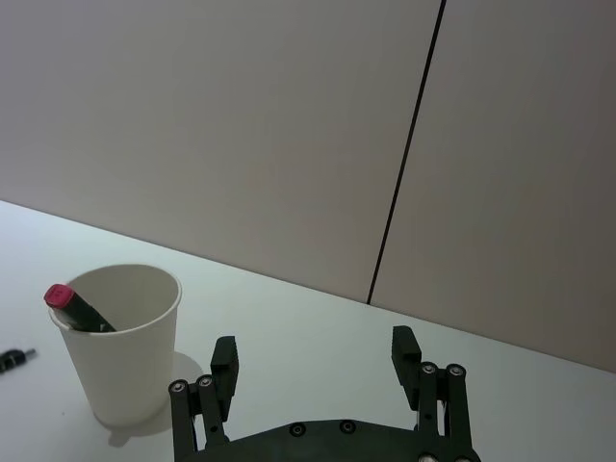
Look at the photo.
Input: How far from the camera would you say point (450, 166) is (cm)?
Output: 47.9 cm.
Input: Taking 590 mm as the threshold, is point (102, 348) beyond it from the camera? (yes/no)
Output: No.
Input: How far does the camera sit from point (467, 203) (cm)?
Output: 49.4 cm.
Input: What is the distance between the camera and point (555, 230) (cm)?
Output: 48.0 cm.
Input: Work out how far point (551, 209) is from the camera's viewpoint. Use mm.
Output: 471 mm.
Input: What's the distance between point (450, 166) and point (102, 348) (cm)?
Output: 42.8 cm.
